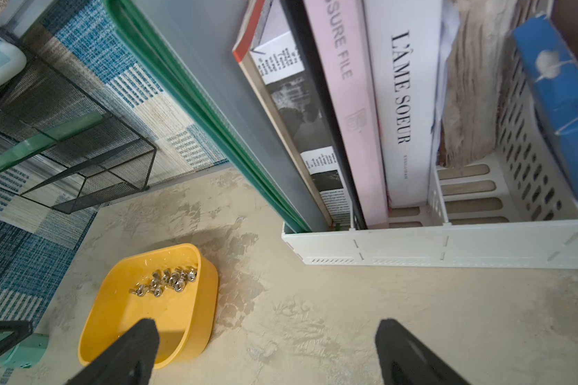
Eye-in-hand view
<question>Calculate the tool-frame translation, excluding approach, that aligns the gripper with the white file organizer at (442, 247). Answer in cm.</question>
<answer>Move 17.4 cm right and 5.4 cm down.</answer>
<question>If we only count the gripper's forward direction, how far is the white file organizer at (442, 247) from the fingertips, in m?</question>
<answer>Estimated 0.127 m.</answer>
